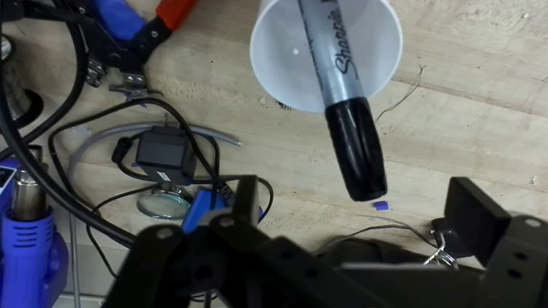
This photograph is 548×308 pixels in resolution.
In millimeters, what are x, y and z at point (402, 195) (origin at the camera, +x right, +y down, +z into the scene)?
(146, 47, 392)

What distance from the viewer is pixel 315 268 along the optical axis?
0.087m

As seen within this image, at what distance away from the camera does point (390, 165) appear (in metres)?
0.354

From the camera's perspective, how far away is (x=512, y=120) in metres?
0.300

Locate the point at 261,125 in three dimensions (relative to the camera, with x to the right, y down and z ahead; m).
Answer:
(-0.011, -0.026, 0.320)

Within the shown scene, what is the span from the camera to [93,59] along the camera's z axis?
266 millimetres

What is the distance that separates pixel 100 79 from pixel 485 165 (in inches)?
14.37

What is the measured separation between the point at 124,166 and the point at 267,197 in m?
0.157

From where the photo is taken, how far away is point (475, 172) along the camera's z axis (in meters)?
0.356

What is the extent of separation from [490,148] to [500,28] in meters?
0.131

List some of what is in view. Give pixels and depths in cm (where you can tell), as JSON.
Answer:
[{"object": "marker", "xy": [343, 98]}, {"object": "mug", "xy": [277, 66], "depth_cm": 16.8}]

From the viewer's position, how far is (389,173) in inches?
14.35

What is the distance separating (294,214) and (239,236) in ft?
1.086

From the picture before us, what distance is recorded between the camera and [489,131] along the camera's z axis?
311 millimetres

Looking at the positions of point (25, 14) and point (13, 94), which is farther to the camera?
point (13, 94)

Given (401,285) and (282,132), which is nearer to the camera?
(401,285)

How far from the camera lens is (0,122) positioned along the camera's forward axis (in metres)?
0.224

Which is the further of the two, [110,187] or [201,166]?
[110,187]
